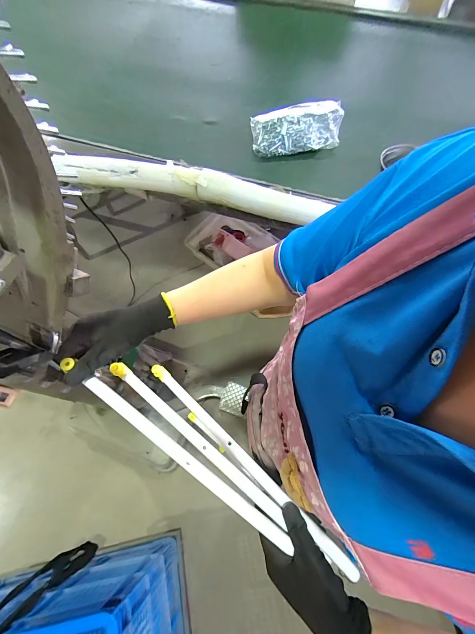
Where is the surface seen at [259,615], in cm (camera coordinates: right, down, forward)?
(9.0, 118.1, 111.1)

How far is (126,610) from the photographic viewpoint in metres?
0.67

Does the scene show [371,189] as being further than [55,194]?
Yes

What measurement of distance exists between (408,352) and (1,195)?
312 mm

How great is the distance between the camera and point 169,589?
1.00 metres

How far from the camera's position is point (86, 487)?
136.7 centimetres

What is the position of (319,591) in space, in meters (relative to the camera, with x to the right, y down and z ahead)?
(0.087, 0.292, 0.297)

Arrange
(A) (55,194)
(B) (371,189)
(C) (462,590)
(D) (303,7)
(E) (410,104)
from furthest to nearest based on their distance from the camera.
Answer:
(D) (303,7)
(E) (410,104)
(B) (371,189)
(A) (55,194)
(C) (462,590)

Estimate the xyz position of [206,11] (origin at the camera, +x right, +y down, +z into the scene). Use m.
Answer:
(-0.147, -1.492, 1.408)

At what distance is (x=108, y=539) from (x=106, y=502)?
0.529 feet

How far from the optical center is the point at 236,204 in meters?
0.81

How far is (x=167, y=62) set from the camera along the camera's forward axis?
1.17 m

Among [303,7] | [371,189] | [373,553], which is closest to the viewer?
[373,553]

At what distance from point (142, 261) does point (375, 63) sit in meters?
1.54

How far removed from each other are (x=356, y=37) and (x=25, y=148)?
1511 mm

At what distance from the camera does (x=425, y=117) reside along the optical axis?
40.97 inches

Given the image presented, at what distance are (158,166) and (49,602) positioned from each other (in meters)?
1.21

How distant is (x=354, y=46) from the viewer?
3.723 feet

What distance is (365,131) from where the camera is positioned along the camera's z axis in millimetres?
934

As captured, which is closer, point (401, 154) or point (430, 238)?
point (430, 238)

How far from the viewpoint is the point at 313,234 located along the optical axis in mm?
320

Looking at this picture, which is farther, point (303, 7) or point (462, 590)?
point (303, 7)

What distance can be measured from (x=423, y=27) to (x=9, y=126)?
5.504 ft
